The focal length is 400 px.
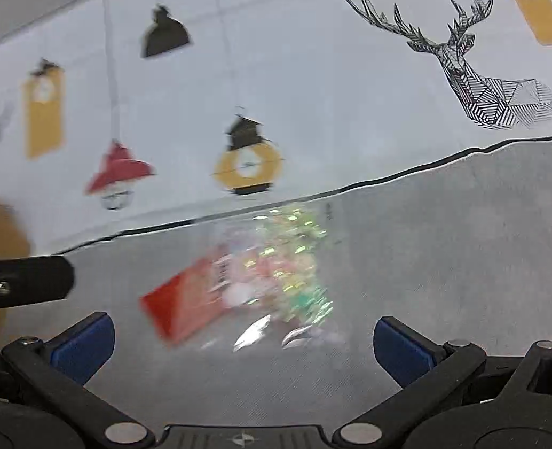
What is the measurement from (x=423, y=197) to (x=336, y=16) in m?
0.220

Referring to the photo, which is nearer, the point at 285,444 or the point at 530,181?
the point at 285,444

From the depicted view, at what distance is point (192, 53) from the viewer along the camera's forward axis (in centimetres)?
39.2

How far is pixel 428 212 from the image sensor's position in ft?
0.920

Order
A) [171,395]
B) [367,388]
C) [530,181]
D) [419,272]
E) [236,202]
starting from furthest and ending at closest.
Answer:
[236,202] > [530,181] > [419,272] > [171,395] > [367,388]

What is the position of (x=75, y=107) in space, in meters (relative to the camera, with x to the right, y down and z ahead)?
(-0.229, -0.135, 0.404)

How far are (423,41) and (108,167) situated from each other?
1.161 ft

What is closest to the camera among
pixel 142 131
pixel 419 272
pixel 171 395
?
pixel 171 395

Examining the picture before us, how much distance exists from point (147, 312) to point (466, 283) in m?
0.219

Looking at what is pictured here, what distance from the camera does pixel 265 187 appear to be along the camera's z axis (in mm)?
345

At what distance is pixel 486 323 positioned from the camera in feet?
0.662

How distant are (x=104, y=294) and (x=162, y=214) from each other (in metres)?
0.092

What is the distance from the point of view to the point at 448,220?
0.269m

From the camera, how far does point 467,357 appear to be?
0.276 ft

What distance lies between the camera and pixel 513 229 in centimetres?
24.4

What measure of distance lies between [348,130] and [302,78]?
7.2cm

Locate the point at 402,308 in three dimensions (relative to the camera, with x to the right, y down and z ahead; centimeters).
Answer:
(7.6, 5.0, 22.7)

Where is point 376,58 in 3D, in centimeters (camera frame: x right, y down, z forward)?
(10.2, -16.4, 36.6)

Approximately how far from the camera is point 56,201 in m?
0.389

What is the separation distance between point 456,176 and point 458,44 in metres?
0.170

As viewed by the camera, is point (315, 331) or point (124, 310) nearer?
point (315, 331)

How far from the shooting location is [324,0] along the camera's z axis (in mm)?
382

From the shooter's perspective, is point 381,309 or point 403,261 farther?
point 403,261
